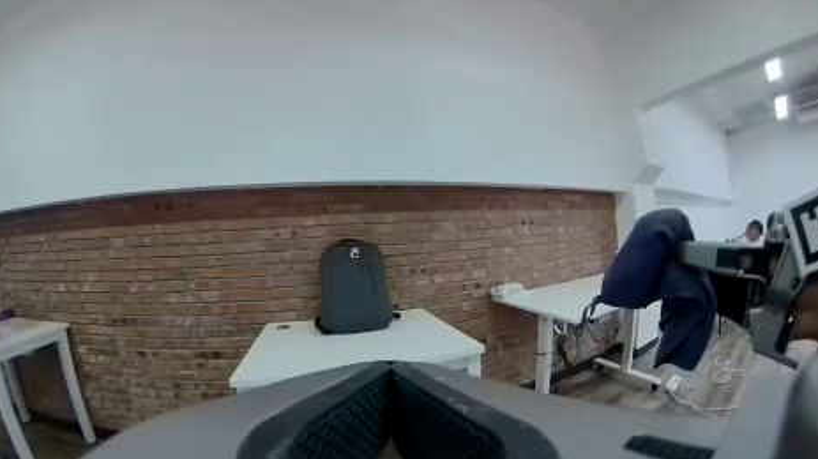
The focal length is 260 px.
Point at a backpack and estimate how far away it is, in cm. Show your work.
Location: (352, 267)
Edge pixels: (320, 285), (386, 285)
Span in the image = 386 − 320 = 66 px
True span ≈ 27.2 cm
Depth = focal length × true span ÷ span in the image = 260 × 27.2 ÷ 66 = 107.2 cm
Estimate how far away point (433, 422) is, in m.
0.079
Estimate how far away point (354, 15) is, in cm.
120.4
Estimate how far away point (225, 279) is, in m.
1.178
